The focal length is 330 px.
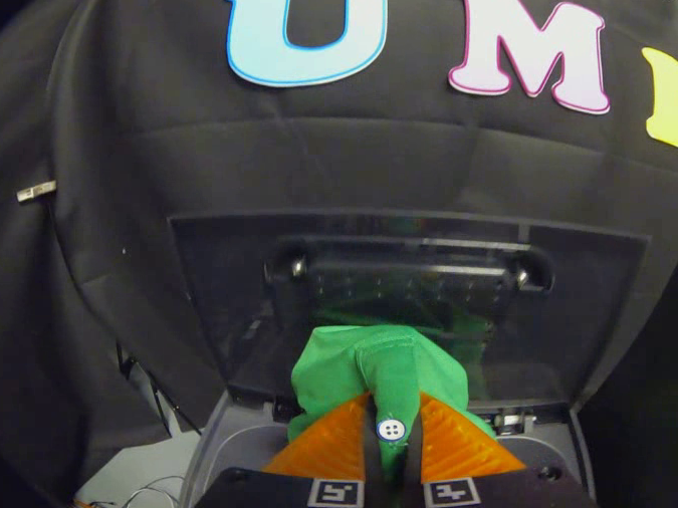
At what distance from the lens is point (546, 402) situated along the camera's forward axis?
24.9cm

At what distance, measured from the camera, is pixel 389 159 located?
1.768 ft

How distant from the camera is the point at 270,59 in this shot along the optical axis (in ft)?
1.525

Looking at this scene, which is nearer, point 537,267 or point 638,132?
point 537,267

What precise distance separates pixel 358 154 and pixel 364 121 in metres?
0.065

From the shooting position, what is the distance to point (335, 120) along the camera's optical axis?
51.4 centimetres

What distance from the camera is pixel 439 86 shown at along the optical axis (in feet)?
1.554

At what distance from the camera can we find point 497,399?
0.843ft

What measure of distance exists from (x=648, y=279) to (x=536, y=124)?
1.977 feet

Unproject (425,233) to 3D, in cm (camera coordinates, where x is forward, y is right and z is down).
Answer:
(21.6, 5.8, -1.6)

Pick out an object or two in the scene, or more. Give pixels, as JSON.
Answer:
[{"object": "green garment", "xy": [374, 363]}]

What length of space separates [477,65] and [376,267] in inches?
19.35

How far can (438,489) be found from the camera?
6.1 centimetres

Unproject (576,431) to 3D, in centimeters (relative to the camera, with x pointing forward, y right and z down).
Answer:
(22.2, 23.1, 21.3)

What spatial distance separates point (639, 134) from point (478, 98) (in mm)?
410

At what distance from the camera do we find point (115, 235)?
2.145 feet

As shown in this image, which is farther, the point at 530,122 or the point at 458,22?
the point at 530,122

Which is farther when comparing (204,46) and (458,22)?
(204,46)
